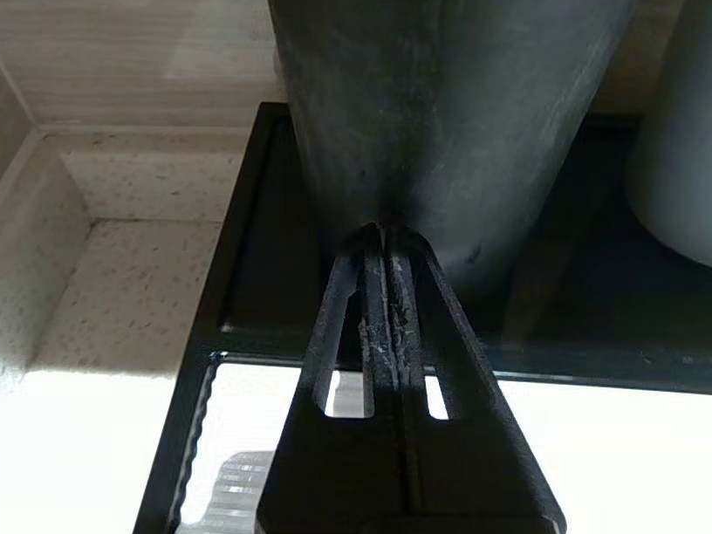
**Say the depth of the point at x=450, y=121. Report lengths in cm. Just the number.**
10.7

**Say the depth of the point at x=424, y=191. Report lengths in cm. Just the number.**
11.9

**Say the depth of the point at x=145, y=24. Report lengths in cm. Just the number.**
21.7

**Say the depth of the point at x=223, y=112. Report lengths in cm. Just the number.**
24.6

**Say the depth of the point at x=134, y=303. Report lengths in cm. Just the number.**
25.5

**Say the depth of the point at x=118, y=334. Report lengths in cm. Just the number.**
24.5

